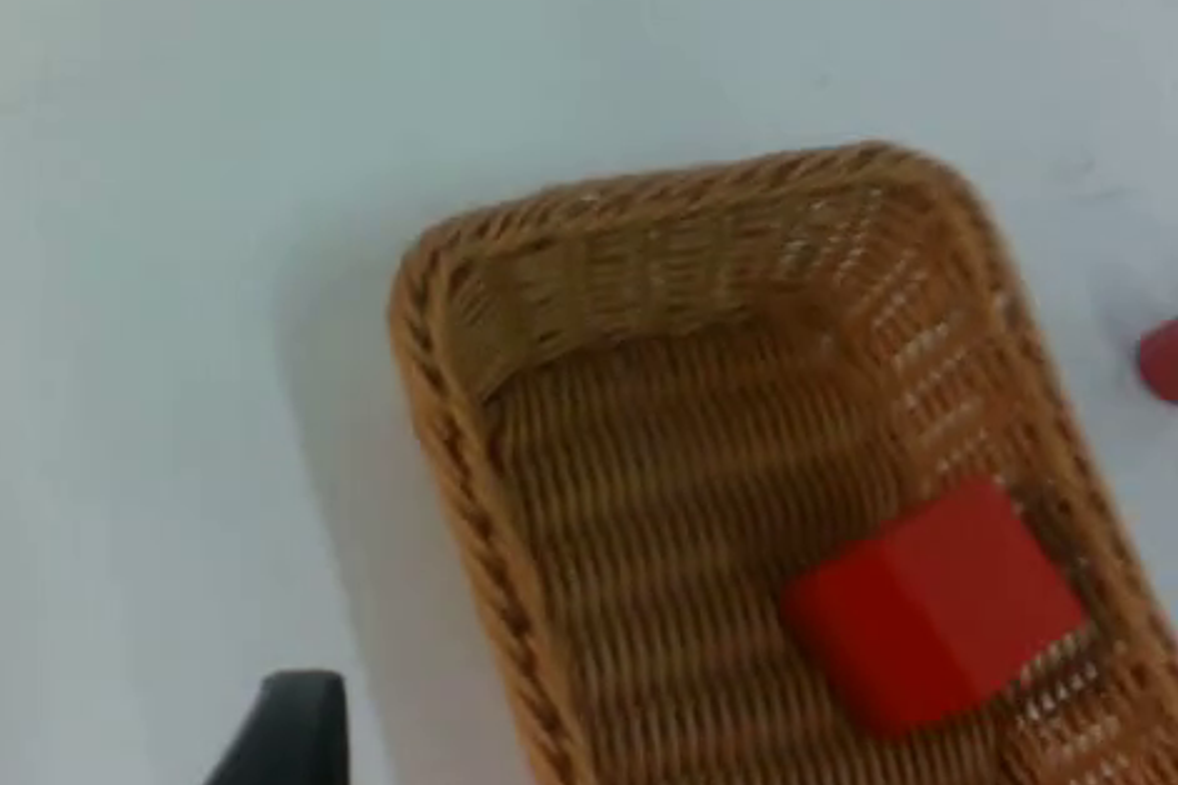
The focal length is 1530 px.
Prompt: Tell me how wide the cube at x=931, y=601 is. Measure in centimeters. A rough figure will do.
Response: I'd say 7 cm.

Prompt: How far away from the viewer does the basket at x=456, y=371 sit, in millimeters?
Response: Somewhere near 454 mm.

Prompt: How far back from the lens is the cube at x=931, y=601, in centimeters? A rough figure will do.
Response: 42 cm.

